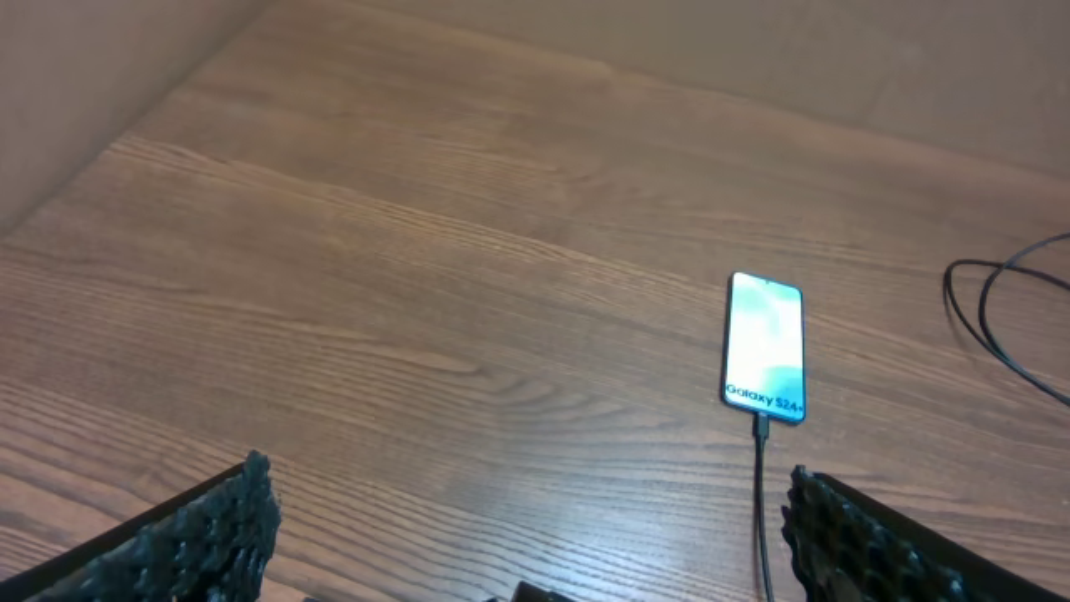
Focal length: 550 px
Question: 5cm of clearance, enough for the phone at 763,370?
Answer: Nope.

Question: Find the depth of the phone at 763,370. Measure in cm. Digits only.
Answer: 50.7

